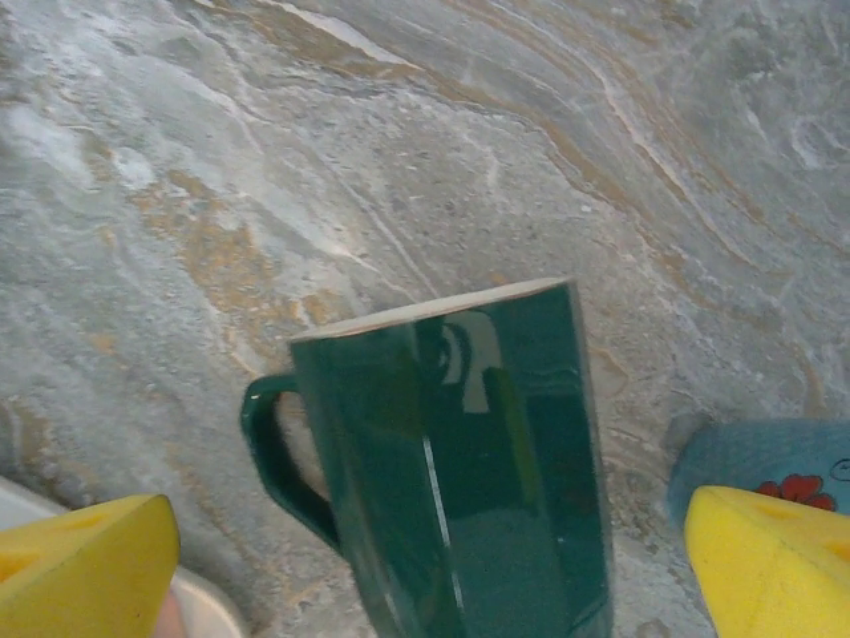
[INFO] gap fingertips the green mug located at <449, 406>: 1 inch.
